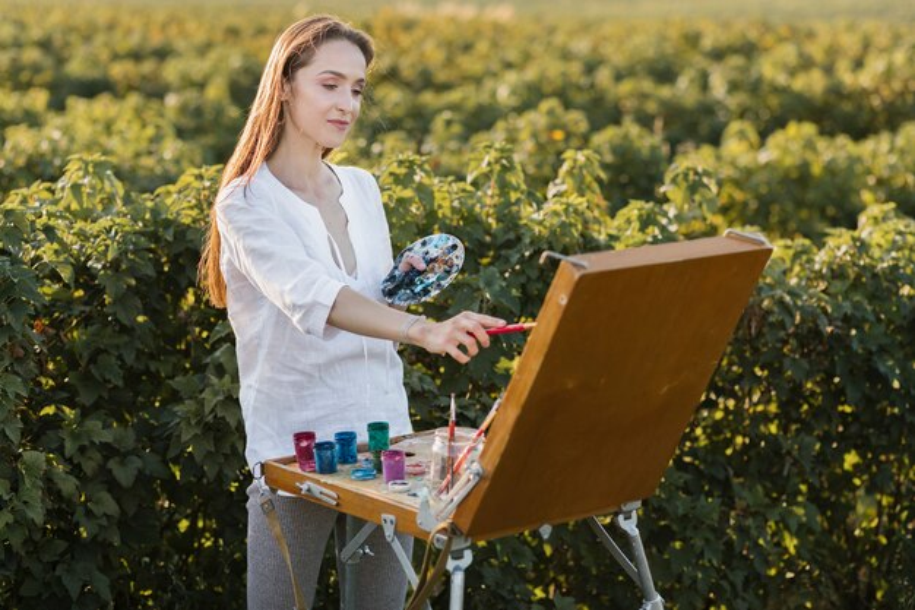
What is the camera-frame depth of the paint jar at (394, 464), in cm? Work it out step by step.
Opposite edges: (390, 448), (390, 483)
Real span parallel to the image plane ≈ 6.9 cm
Span in the image = 483 - 448 = 35 px
Focal length ≈ 1570 px
Distance = focal length × real span / span in the image = 1570 × 6.9 / 35 = 309.5 cm
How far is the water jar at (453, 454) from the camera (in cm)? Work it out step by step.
Opposite edges: (444, 428), (444, 493)
Real span parallel to the image plane ≈ 13.0 cm
Span in the image = 493 - 428 = 65 px
Distance = focal length × real span / span in the image = 1570 × 13.0 / 65 = 314.0 cm
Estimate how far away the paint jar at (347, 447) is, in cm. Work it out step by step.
Opposite edges: (345, 430), (345, 464)
Real span parallel to the image plane ≈ 7.1 cm
Span in the image = 464 - 430 = 34 px
Distance = focal length × real span / span in the image = 1570 × 7.1 / 34 = 327.9 cm
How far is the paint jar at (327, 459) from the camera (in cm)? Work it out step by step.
Opposite edges: (325, 440), (327, 474)
Real span parallel to the image plane ≈ 6.9 cm
Span in the image = √((327 - 325)² + (474 - 440)²) = 34 px
Distance = focal length × real span / span in the image = 1570 × 6.9 / 34 = 318.6 cm
